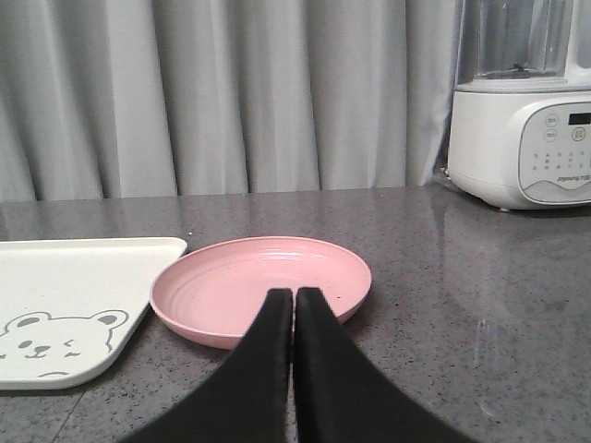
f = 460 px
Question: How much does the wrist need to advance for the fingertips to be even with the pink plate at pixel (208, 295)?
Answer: 10.8 inches

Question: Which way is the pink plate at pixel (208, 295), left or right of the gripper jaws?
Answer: Left

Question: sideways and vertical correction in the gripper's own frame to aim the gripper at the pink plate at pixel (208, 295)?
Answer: Left: 3.1 inches, down: 6.4 inches

